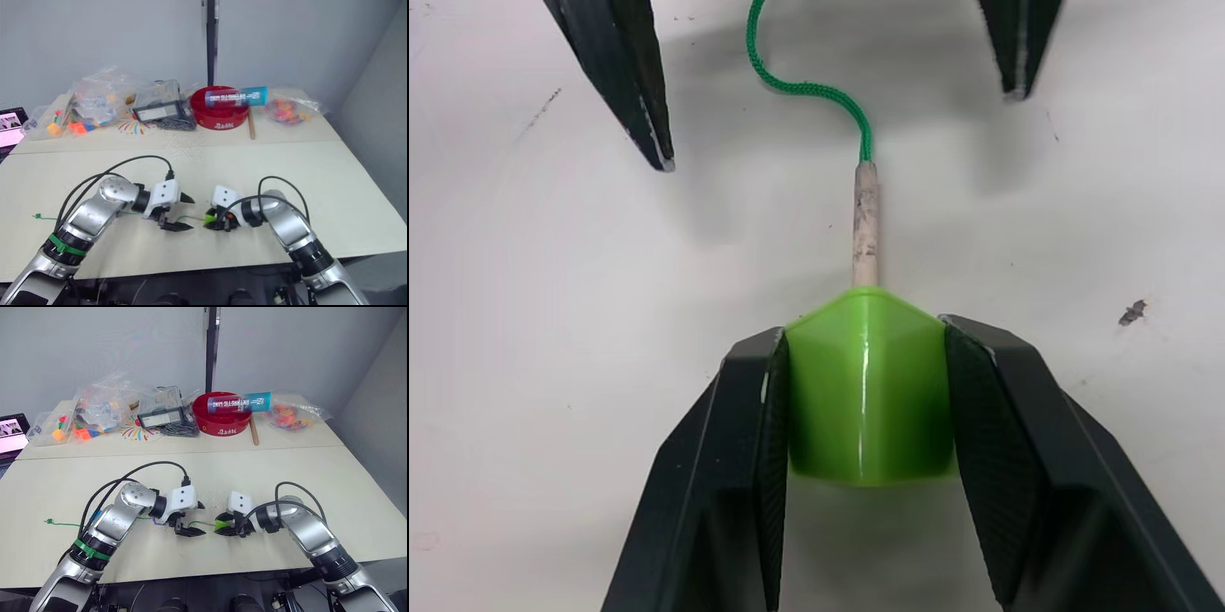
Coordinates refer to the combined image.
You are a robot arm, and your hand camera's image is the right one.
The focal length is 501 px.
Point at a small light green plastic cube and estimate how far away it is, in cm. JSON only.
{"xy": [866, 383], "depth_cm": 8.1}
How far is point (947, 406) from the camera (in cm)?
8.9
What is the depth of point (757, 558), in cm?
6.3
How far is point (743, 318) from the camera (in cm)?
10.6
